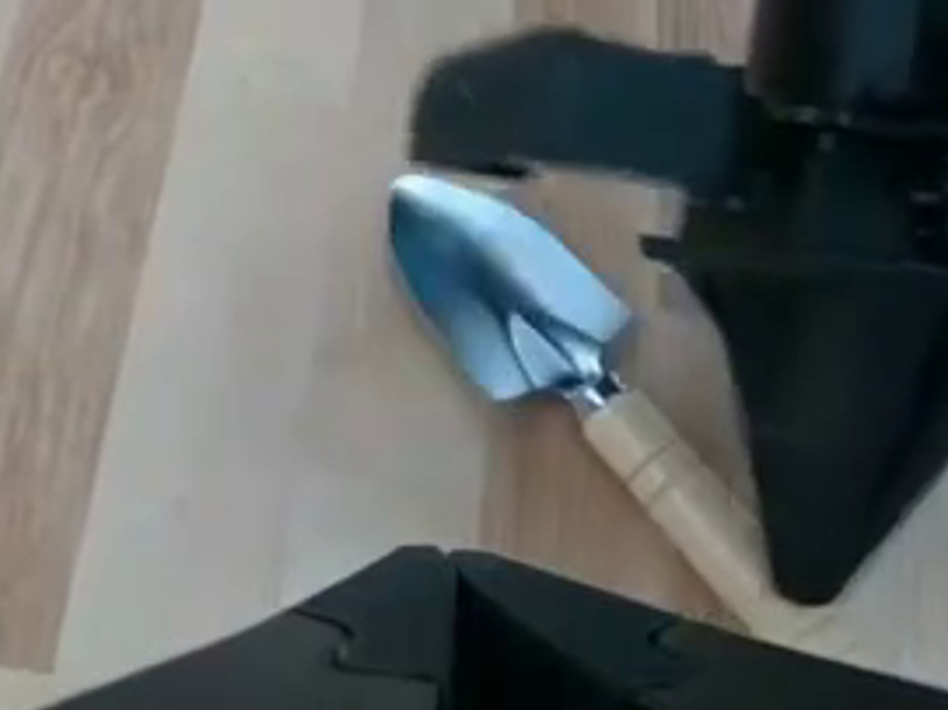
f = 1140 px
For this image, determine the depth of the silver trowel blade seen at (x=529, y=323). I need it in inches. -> 10.9 inches
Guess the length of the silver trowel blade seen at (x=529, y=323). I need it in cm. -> 6.8 centimetres
